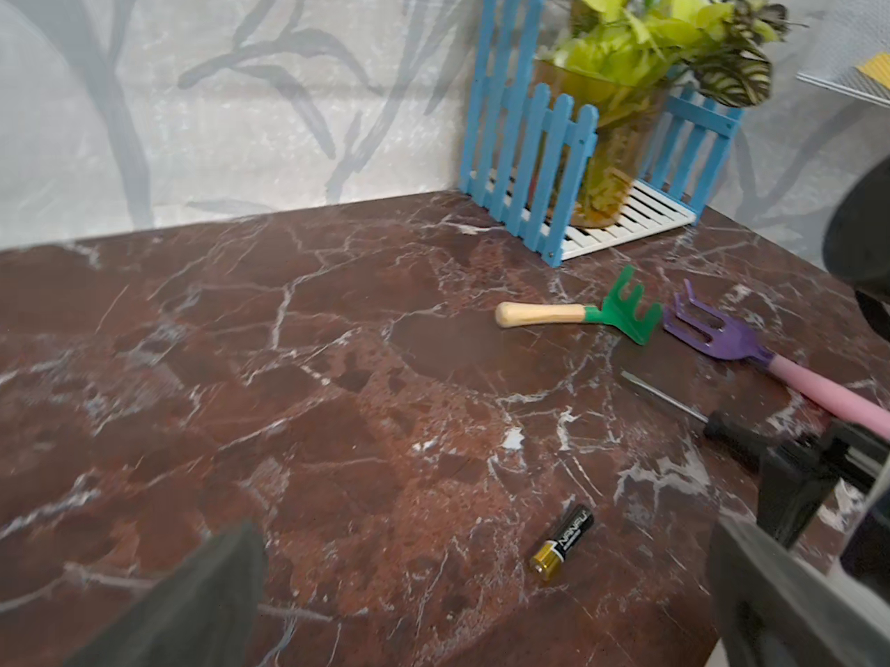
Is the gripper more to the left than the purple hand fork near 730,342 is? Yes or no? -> Yes.
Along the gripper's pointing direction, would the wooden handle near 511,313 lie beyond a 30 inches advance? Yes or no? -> No.
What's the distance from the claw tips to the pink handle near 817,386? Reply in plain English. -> That's about 17.6 inches.
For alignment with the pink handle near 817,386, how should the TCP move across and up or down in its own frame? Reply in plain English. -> In the gripper's own frame, pointing the fingers straight at the pink handle near 817,386 calls for a shift of 11.9 inches right and 7.2 inches down.
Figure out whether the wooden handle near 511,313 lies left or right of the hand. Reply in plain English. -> Right!
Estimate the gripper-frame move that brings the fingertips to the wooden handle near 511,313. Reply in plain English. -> You'd move 1.0 inches right, 5.0 inches down and 11.9 inches forward.
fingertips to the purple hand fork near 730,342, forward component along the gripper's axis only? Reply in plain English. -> Around 13.0 inches forward.
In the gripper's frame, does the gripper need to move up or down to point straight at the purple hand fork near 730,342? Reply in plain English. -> Move down.
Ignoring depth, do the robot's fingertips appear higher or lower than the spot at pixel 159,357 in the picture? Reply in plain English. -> In the picture, the robot's fingertips appear lower than the spot at pixel 159,357.
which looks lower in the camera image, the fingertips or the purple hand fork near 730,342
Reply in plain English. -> The fingertips are lower in the camera image.
